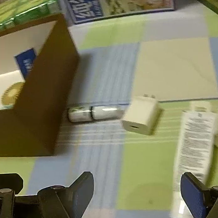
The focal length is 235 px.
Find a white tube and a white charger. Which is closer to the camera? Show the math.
White tube: pixel (196, 148), depth ≈ 28.2 cm
White charger: pixel (142, 116), depth ≈ 33.9 cm
Comparison: 28.2 < 33.9
Answer: white tube
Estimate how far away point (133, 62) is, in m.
0.46
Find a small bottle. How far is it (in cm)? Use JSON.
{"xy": [95, 113], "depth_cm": 37.0}
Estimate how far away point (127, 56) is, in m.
0.47
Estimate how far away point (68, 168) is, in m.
0.34
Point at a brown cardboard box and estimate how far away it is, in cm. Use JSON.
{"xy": [13, 133], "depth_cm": 30.4}
